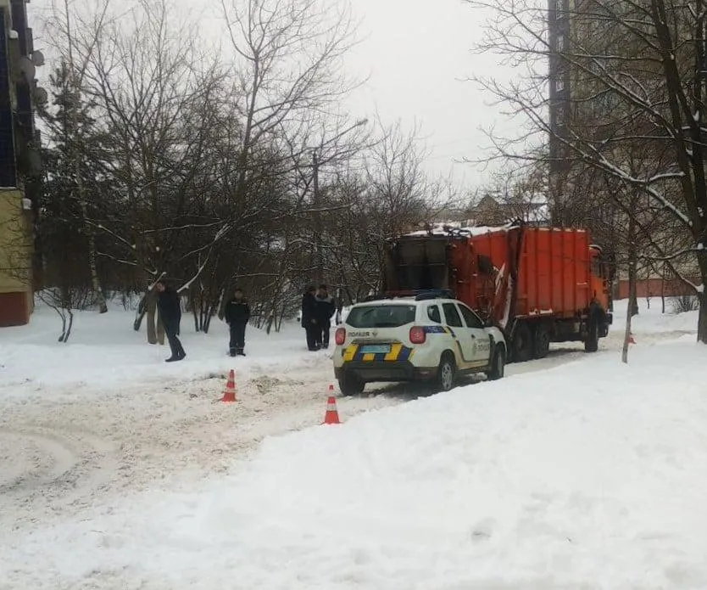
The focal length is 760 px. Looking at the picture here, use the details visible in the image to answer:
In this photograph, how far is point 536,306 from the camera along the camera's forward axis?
19406 millimetres

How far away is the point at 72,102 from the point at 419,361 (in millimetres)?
13267

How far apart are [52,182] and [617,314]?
25739 millimetres

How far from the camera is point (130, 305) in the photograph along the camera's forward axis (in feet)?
94.1

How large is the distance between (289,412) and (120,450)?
307cm

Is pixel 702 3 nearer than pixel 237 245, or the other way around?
pixel 702 3

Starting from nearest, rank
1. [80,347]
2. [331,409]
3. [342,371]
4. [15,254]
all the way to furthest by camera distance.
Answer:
[331,409]
[342,371]
[80,347]
[15,254]

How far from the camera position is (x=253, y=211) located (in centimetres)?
2108

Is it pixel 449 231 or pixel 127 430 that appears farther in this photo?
pixel 449 231

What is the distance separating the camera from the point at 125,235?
19969mm

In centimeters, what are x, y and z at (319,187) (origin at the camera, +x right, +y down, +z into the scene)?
(-113, -354, 2506)

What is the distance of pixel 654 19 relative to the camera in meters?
14.7

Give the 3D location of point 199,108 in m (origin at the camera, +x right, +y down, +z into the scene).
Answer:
(-4.03, -4.89, 19.98)

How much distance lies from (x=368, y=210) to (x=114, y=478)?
20569 millimetres

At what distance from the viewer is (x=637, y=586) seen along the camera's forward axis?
4371 mm

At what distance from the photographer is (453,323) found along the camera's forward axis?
13312mm

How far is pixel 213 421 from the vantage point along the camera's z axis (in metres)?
10.8

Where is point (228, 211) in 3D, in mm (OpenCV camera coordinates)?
(-3466, -2303, 21141)

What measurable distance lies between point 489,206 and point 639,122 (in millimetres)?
18096

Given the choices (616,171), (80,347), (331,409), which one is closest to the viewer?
(331,409)

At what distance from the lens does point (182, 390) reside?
13914 millimetres

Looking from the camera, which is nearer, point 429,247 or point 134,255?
point 429,247

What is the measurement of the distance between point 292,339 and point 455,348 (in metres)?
10.5
